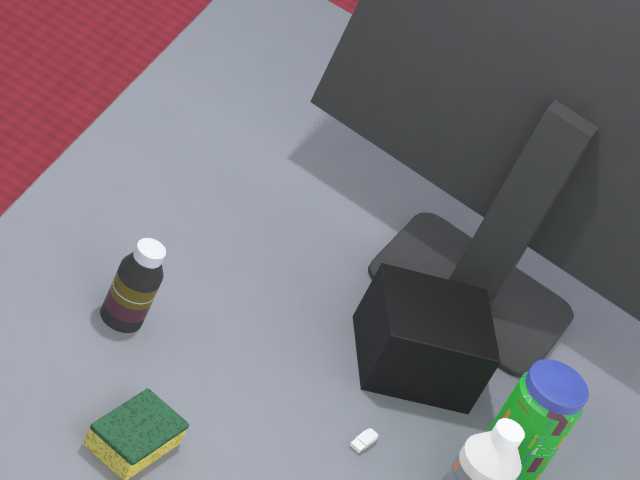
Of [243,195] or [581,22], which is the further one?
[243,195]

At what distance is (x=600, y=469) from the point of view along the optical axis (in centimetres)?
218.4

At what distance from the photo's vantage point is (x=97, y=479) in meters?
1.899

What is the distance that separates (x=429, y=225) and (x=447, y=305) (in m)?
0.238

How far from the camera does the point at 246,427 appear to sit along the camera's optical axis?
79.75 inches

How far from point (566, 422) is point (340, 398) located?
0.806 ft

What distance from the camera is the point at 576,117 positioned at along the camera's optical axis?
2.145m

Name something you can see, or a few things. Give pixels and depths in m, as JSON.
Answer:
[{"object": "sponge", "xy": [135, 434], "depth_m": 1.919}, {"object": "jar", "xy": [544, 412], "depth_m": 2.000}]

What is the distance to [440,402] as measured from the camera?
2.152 metres

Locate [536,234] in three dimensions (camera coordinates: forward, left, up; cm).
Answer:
(224.2, -23.9, 0.6)

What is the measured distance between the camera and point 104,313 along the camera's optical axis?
6.748 ft

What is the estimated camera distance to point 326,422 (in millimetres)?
2075

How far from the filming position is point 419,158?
2268 mm

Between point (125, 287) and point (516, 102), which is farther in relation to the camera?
point (516, 102)

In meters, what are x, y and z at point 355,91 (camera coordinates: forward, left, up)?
(2.267, -0.040, 0.166)

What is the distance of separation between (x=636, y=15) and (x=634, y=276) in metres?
0.302

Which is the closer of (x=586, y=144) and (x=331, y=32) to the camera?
(x=586, y=144)
